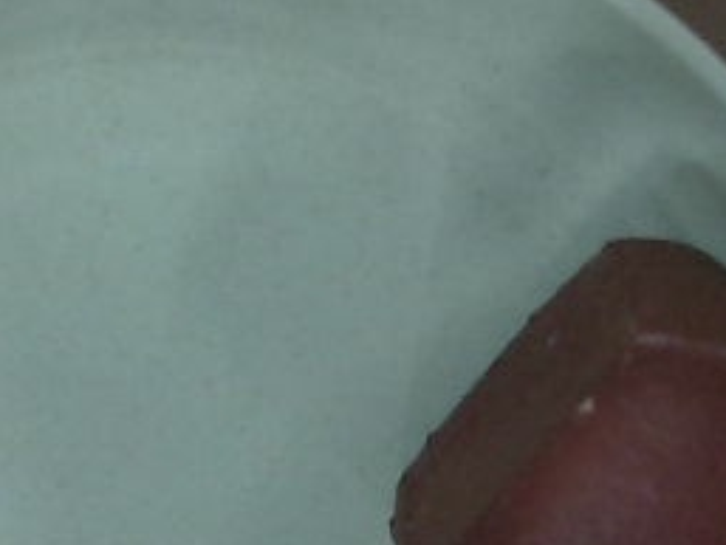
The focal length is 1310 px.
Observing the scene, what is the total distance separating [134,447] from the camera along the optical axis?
19.2 centimetres

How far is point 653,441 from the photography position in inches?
5.90

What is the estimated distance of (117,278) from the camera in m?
0.18

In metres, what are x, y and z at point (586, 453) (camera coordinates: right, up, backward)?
(0.026, -0.021, -0.152)

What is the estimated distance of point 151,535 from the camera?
0.647 feet

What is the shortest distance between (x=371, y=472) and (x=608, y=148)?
0.197 ft

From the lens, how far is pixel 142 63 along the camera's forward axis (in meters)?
0.17

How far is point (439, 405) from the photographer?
0.622 feet

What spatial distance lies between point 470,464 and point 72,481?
2.38 inches

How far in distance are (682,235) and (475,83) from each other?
1.38 inches

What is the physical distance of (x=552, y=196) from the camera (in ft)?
0.58

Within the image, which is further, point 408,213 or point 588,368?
point 408,213

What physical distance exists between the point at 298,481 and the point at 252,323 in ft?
0.09

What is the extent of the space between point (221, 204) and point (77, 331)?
0.03m

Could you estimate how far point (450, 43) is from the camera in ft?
0.53

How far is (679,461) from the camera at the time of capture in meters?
0.15

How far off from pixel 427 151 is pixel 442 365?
0.03 m

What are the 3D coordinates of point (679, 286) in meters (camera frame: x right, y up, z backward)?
(0.039, -0.002, -0.160)

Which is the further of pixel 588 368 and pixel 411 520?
pixel 411 520

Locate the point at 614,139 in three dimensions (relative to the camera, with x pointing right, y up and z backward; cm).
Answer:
(3.3, 1.7, -16.7)

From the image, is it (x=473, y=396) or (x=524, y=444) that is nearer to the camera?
(x=524, y=444)
